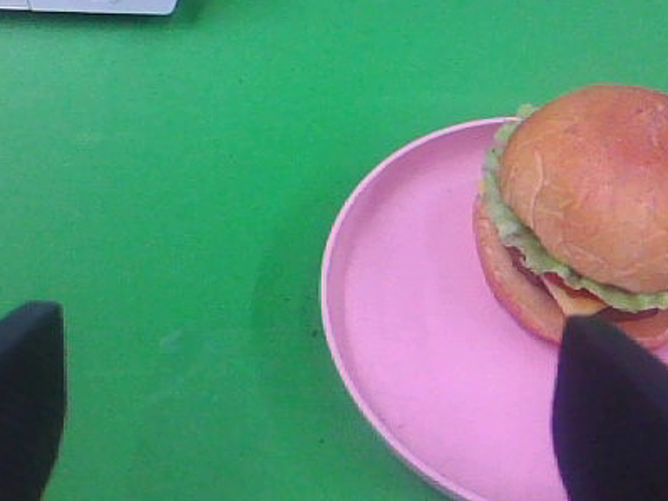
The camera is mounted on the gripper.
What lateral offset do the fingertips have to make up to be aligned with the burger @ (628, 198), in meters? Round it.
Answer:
Right 0.12 m.
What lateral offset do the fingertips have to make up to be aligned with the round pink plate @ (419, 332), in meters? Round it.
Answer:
Right 0.05 m.
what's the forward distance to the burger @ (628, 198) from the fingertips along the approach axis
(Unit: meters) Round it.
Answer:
0.19 m.
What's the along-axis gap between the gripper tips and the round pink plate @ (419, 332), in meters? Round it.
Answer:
0.23 m.
